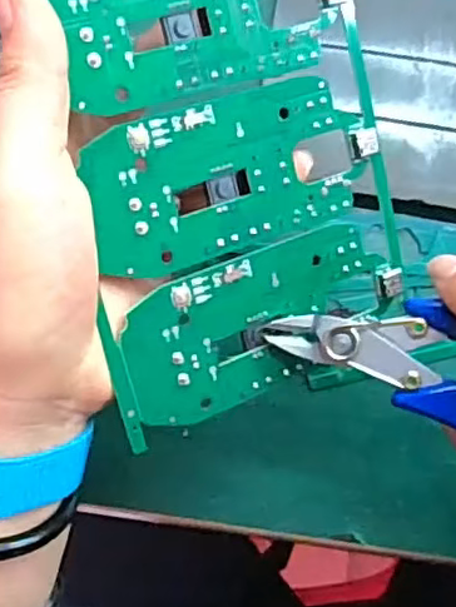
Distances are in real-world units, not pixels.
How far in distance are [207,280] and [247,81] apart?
61mm

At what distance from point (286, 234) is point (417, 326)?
4.9cm

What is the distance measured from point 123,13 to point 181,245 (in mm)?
68

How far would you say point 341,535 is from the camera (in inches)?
11.99

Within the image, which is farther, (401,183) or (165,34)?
(401,183)

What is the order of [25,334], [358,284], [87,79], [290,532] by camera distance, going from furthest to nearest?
1. [290,532]
2. [358,284]
3. [87,79]
4. [25,334]

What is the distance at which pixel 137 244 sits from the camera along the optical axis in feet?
0.70

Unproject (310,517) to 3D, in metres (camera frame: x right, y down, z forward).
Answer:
(0.033, 0.087, 0.307)

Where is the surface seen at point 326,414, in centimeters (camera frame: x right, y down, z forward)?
(4.0, 4.6, 31.2)

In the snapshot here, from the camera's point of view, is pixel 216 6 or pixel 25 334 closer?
pixel 25 334

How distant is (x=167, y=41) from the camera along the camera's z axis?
0.688ft

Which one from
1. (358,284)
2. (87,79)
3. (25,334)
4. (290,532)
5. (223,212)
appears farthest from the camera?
(290,532)

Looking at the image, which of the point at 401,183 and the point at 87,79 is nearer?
the point at 87,79

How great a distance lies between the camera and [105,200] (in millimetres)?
208

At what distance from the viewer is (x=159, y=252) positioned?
217 millimetres

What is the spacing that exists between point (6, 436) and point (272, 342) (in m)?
0.09

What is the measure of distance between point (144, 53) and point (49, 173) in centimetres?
5.4

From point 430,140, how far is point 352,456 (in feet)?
0.45

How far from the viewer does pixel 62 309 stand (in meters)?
0.18

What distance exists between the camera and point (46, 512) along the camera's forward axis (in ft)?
0.72

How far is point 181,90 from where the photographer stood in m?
0.21

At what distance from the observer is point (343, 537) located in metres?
0.30

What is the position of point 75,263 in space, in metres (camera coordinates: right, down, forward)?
(-0.039, -0.010, 0.184)
